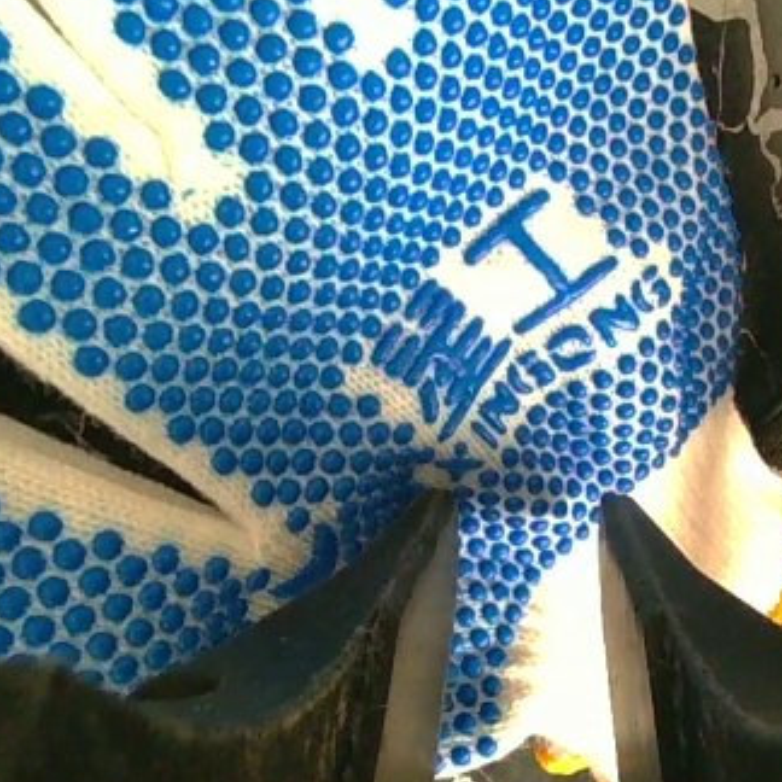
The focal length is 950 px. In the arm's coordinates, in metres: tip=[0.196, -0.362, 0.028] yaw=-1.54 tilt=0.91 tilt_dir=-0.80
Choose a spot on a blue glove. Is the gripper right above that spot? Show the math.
Blue glove: pixel (380, 172)
Going straight down, the gripper lands at: (520, 511)
Error right in the image ~ -0.021 m
Error up in the image ~ 0.054 m
Image right, in the arm's axes = (cos(yaw), sin(yaw)) = (cos(-1.54), sin(-1.54)) = (0.031, -1.000)
Image up, in the arm's axes = (-sin(yaw), cos(yaw)) = (1.000, 0.031)
Move = error right * image right + error up * image up = -0.021 * (0.031, -1.000) + 0.054 * (1.000, 0.031) = (0.053, 0.023) m
Target = tip + move = (0.196, -0.362) + (0.053, 0.023) = (0.249, -0.339) m
Length of the move = sqrt(0.053**2 + 0.023**2) = 0.058 m
Lined up (within 0.02 m)? 0.058 >= 0.02, so no
